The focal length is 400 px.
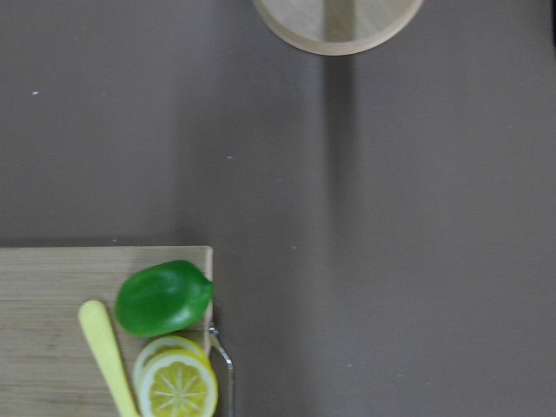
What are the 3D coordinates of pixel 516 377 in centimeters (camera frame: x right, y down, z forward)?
(18.2, 13.1, 30.7)

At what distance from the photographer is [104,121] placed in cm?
34.3

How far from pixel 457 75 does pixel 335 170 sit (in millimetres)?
124

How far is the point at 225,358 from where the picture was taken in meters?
0.319

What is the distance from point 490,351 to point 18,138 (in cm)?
42.6

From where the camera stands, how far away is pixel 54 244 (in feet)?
1.114

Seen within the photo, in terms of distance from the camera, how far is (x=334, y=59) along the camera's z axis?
1.086 ft

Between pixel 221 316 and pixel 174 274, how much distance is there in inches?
2.83

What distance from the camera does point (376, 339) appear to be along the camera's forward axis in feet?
1.037

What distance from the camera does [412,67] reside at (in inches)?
12.83

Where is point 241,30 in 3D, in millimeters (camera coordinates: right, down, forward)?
(-31, -149, 338)

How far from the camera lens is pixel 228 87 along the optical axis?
0.336 metres

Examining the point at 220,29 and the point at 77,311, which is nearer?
the point at 77,311

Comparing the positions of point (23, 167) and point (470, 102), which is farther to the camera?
point (23, 167)

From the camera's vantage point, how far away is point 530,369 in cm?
30.6

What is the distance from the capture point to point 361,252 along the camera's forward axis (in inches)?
12.62

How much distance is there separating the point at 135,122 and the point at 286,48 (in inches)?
5.57

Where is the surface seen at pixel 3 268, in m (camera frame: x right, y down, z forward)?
(-0.223, 0.050, 0.324)

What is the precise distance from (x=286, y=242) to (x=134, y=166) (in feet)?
0.470

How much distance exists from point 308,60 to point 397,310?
0.215 metres
